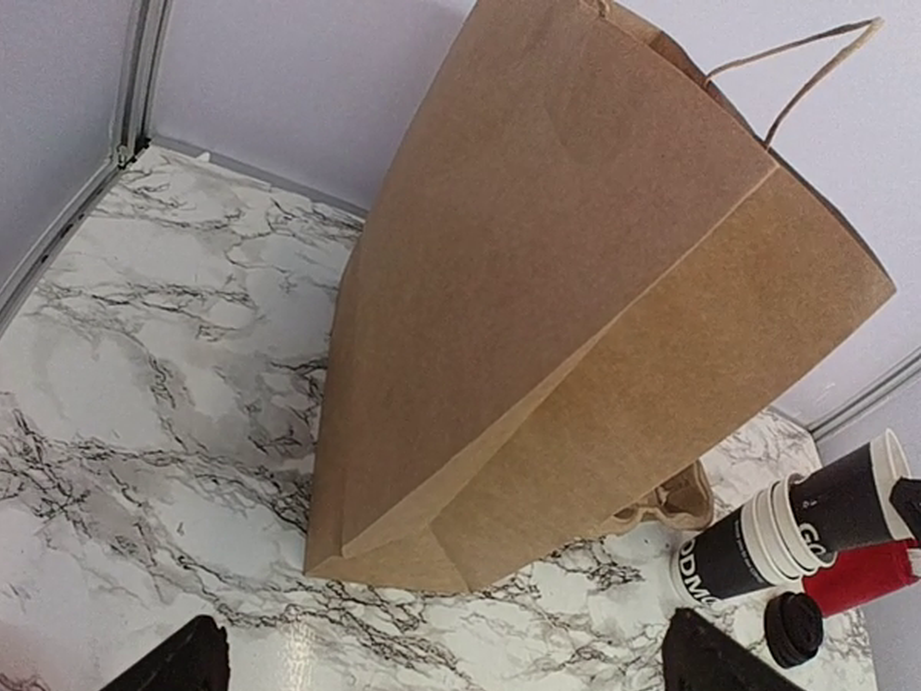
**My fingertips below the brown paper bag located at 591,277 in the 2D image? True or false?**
True.

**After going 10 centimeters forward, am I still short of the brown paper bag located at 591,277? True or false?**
False.

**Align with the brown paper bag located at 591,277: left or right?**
right

